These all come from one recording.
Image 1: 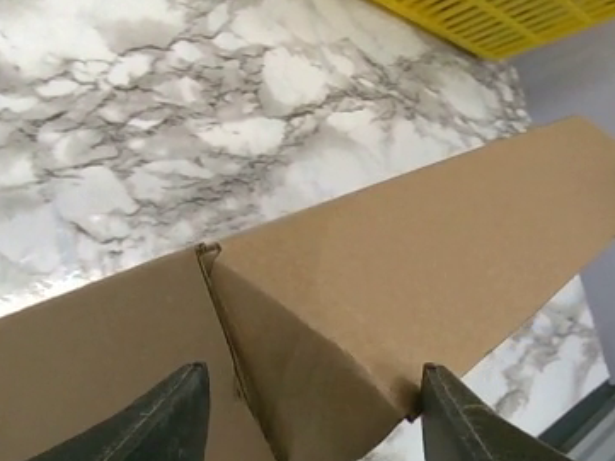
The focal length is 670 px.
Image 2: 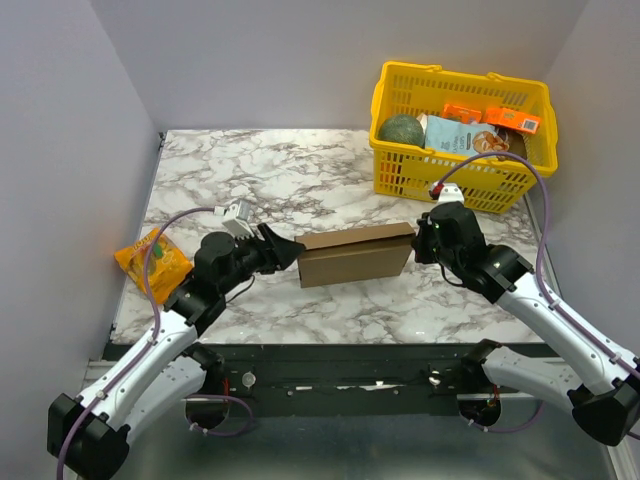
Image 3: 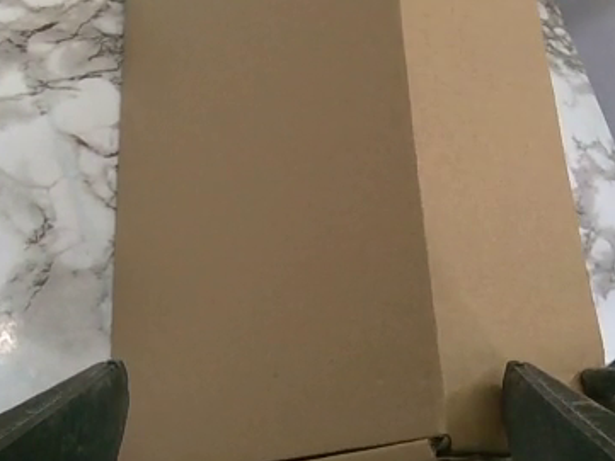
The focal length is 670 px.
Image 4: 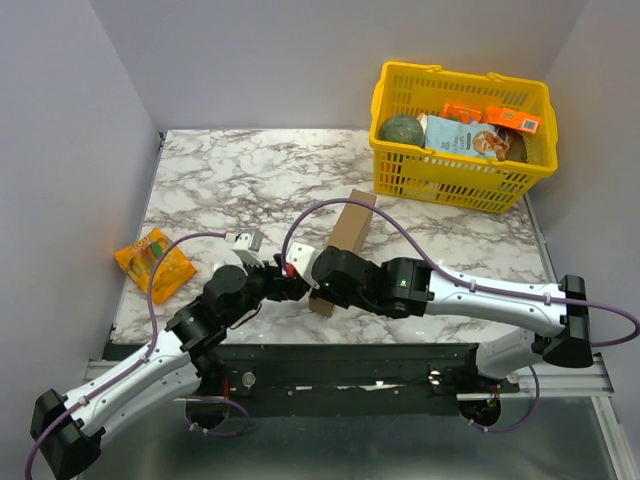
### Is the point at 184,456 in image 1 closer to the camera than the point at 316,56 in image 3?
Yes.

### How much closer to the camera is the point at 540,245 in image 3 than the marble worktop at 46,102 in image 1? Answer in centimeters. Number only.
16.9

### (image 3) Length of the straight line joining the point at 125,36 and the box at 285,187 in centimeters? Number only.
19.6

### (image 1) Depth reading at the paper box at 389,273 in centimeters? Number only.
18.1

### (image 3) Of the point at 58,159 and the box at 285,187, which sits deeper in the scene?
point at 58,159

